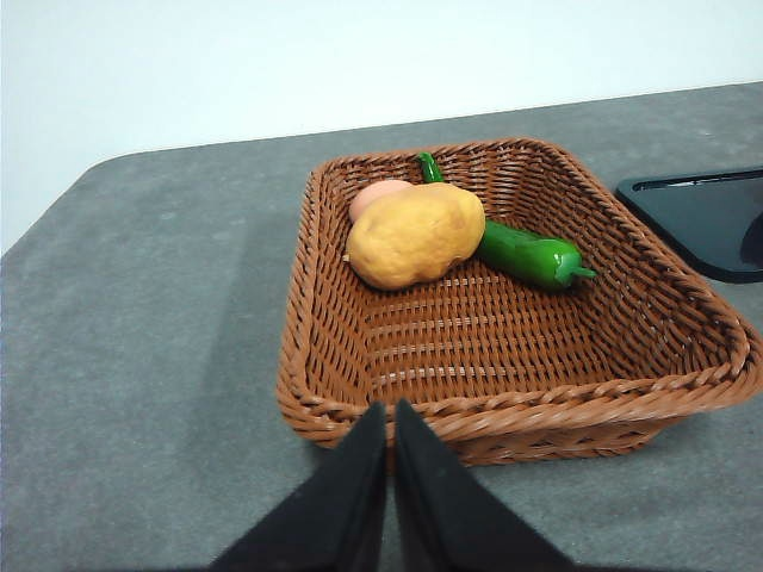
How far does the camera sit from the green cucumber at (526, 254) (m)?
~0.334 meters
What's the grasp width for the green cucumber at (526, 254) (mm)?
~32 millimeters
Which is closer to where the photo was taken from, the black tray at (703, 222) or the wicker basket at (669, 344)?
the wicker basket
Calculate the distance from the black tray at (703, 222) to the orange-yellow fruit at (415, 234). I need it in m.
~0.246 meters
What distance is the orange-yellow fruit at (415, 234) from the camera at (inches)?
~12.9 inches
